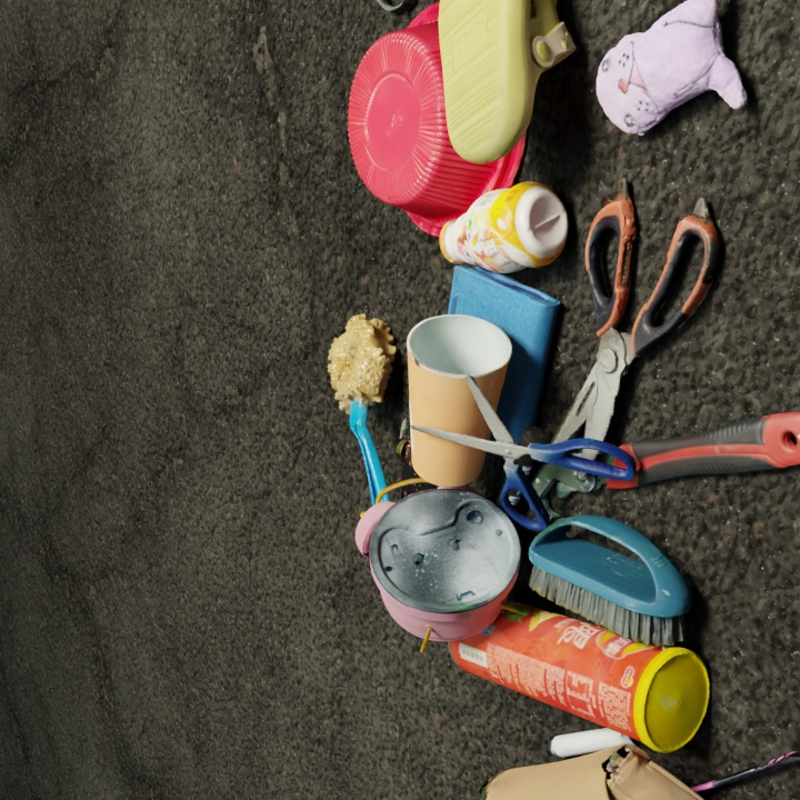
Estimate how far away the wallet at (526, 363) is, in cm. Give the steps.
Edge pixels: (515, 280), (515, 440)
Physical size parallel to the image plane ≈ 13.0 cm
Size in pixels = 440 − 280 = 160 px
Focal length ≈ 1020 px
Depth = focal length × physical size ÷ size in pixels = 1020 × 13.0 ÷ 160 = 82.9 cm
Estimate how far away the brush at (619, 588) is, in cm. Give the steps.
Edge pixels: (535, 537), (687, 610)
Physical size parallel to the image plane ≈ 12.3 cm
Size in pixels = √((687 − 535)² + (610 − 537)²) = 169 px
Depth = focal length × physical size ÷ size in pixels = 1020 × 12.3 ÷ 169 = 74.2 cm
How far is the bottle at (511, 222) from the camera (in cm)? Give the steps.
Edge pixels: (439, 244), (567, 216)
Physical size parallel to the image plane ≈ 10.0 cm
Size in pixels = √((567 − 439)² + (244 − 216)²) = 131 px
Depth = focal length × physical size ÷ size in pixels = 1020 × 10.0 ÷ 131 = 77.9 cm
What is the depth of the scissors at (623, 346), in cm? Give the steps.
Edge pixels: (626, 184), (585, 438)
Physical size parallel to the image plane ≈ 18.2 cm
Size in pixels = √((626 − 585)² + (438 − 184)²) = 257 px
Depth = focal length × physical size ÷ size in pixels = 1020 × 18.2 ÷ 257 = 72.2 cm
